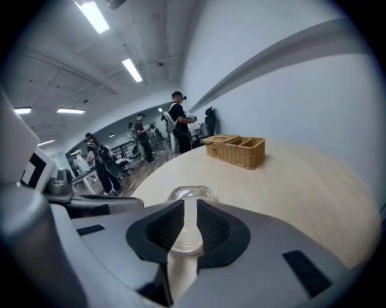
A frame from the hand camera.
Input: Need to know the nearer one: pixel x=112, y=143 or the container at x=191, y=192.
Output: The container at x=191, y=192
Input: the depth at pixel x=249, y=101?
Output: 38.3 inches
Input: Which is the closer of the two, pixel x=190, y=110 or pixel x=216, y=151?
Output: Pixel x=216, y=151
Input: What depth would a depth sensor at the camera report for pixel x=219, y=199?
Output: 9.4 inches
